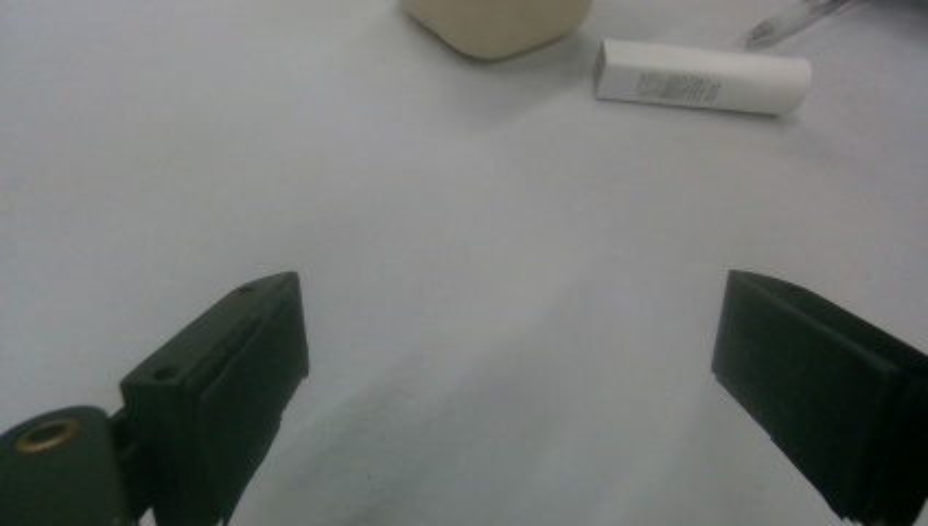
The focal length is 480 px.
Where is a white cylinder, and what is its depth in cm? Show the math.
Pixel: (648, 73)
Edge pixels: (596, 68), (809, 89)
Apparent size = sqrt((809 - 596)^2 + (89 - 68)^2) = 214 px
Actual size: about 9.2 cm
Distance from the camera = focal length * actual size / apparent size = 480 * 9.2 / 214 = 20.6 cm
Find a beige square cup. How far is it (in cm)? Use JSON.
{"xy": [491, 27], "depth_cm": 20.1}
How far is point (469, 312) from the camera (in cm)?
14.8
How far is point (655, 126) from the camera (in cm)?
20.9
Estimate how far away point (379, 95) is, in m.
0.205
